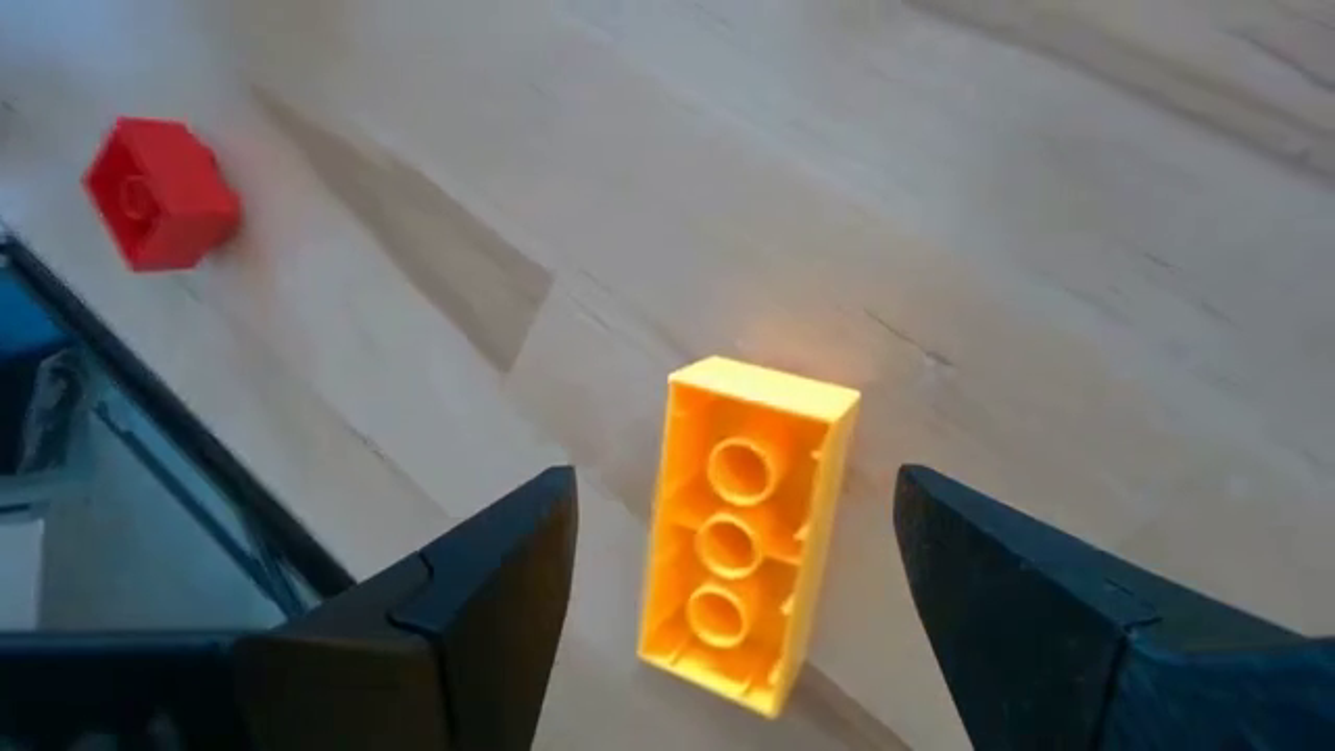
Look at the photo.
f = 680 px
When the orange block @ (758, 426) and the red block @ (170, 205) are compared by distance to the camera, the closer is the orange block.
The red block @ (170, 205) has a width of 36 mm.
